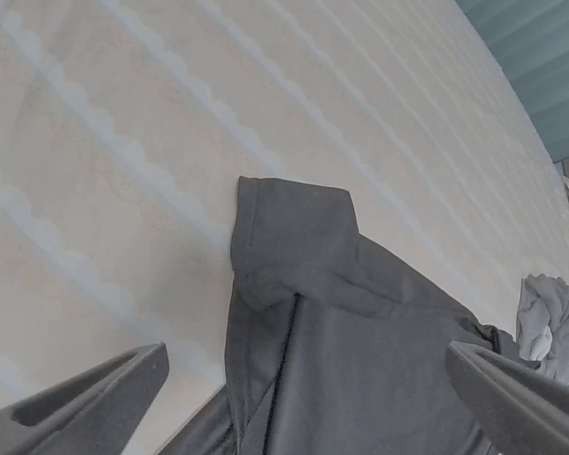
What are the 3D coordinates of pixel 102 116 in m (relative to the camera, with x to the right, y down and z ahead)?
(-0.125, -0.073, 0.181)

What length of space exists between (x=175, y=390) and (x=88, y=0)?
0.298 metres

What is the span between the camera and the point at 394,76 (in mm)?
375

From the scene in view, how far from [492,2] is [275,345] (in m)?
1.462

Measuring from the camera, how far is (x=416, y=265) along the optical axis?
12.45 inches

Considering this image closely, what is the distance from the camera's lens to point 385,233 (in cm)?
29.9

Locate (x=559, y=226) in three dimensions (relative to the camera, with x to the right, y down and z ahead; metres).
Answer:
(0.887, 0.013, 0.760)

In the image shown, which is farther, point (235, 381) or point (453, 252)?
point (453, 252)

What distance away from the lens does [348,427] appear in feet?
0.749

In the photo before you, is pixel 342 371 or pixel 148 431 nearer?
pixel 148 431

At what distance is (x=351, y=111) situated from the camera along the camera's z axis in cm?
31.0

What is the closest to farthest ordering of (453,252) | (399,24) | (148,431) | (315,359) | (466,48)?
(148,431) → (315,359) → (453,252) → (399,24) → (466,48)

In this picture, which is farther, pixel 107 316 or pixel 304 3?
pixel 304 3

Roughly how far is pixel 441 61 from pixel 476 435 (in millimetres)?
627

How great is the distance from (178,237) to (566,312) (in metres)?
0.676

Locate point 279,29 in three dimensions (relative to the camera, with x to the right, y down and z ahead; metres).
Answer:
(-0.007, -0.207, 0.280)

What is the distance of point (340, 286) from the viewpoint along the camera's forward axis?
234 mm

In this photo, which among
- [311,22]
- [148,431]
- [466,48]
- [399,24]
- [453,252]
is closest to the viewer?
[148,431]

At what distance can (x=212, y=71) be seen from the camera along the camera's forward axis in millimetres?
231

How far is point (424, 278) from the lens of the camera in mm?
310

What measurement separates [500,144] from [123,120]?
28.38 inches

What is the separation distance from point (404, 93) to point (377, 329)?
31.5 centimetres

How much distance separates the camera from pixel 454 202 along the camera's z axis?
388 millimetres
